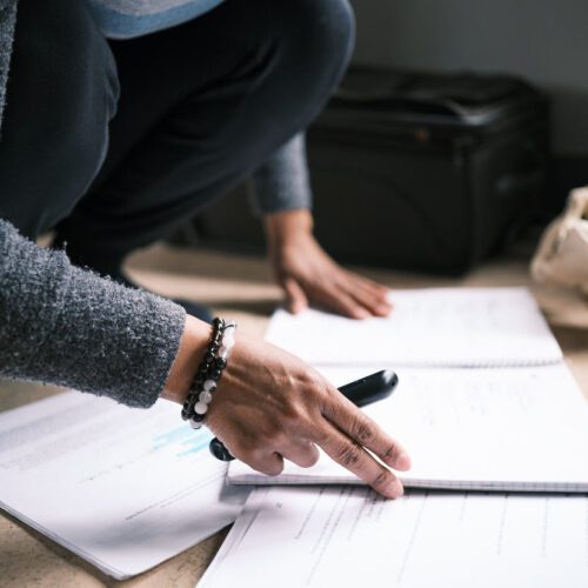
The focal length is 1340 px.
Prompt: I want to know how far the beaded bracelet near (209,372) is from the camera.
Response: The beaded bracelet near (209,372) lies at roughly 95.1cm from the camera.

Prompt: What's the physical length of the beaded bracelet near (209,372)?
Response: Measured along its longest side, the beaded bracelet near (209,372) is about 7.9cm.

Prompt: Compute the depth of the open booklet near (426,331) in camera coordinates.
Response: The camera's distance to the open booklet near (426,331) comes out to 126.0cm.

